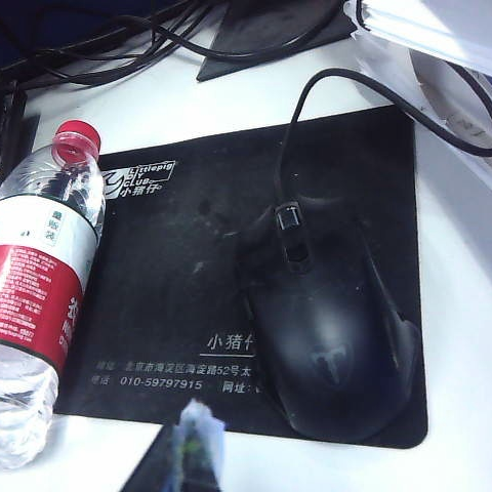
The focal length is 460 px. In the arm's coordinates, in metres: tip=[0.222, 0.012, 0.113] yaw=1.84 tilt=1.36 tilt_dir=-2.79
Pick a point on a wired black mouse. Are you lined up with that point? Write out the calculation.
Wired black mouse: pixel (328, 328)
Spot straight below the gripper: below the picture
Error right in the picture ~ 0.025 m
Error up in the picture ~ 0.058 m
Picture right, in the arm's axes = (cos(yaw), sin(yaw)) = (cos(1.84), sin(1.84)) = (-0.266, 0.964)
Picture up, in the arm's axes = (-sin(yaw), cos(yaw)) = (-0.964, -0.266)
Move = error right * picture right + error up * picture up = 0.025 * (-0.266, 0.964) + 0.058 * (-0.964, -0.266) = (-0.063, 0.009) m
Goal = tip + move = (0.222, 0.012) + (-0.063, 0.009) = (0.159, 0.021) m
Length of the move = sqrt((-0.063)**2 + 0.009**2) = 0.064 m
Lined up (within 0.02 m)? 0.064 >= 0.02, so no
